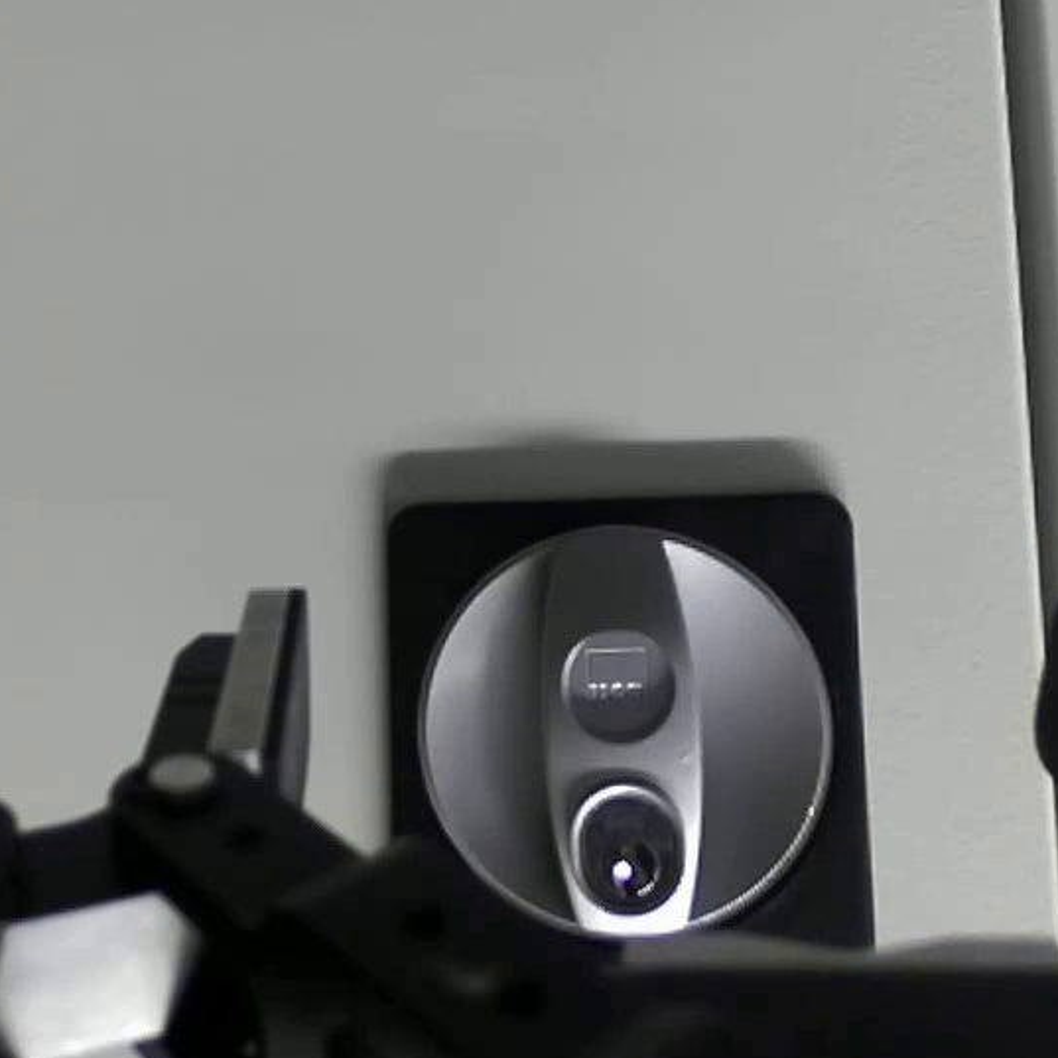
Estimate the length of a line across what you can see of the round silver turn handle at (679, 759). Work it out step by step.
Physical size ≈ 7.4 cm
Endpoints: (439, 639), (812, 826)
Size in pixels = √((812 − 439)² + (826 − 639)²) = 417 px
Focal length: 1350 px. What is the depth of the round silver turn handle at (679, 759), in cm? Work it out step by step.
Depth = focal length × physical size / size in pixels = 1350 × 7.4 / 417 = 24.0 cm
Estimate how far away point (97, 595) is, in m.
0.268
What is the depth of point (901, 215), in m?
0.252
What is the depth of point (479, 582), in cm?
25.2
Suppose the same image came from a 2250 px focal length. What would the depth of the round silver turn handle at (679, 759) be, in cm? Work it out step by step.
Depth = focal length × physical size / size in pixels = 2250 × 7.4 / 417 = 39.9 cm
